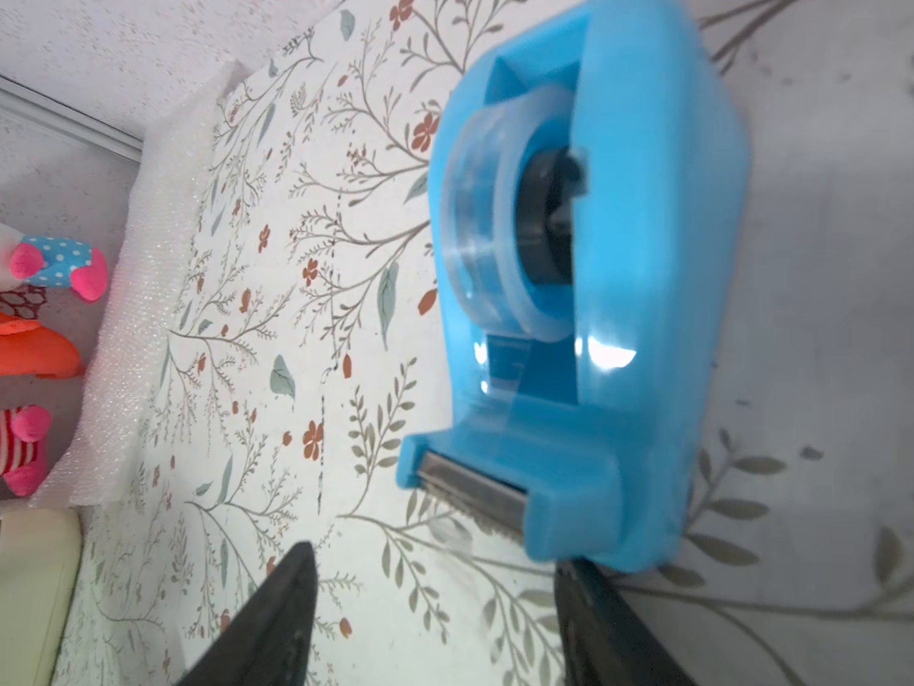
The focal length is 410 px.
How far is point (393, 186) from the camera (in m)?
0.177
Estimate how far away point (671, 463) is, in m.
0.075
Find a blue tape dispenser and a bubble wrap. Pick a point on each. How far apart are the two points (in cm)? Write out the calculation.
Blue tape dispenser: at (589, 173), depth: about 6.8 cm
Bubble wrap: at (95, 467), depth: about 44.8 cm
Gap in the image plane: about 42.7 cm
Depth gap = 44.8 - 6.8 = 38.0 cm
Total distance = sqrt(gap in the image plane^2 + depth gap^2) = sqrt(42.7^2 + 38.0^2) = 57.2 cm
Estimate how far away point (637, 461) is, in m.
0.073
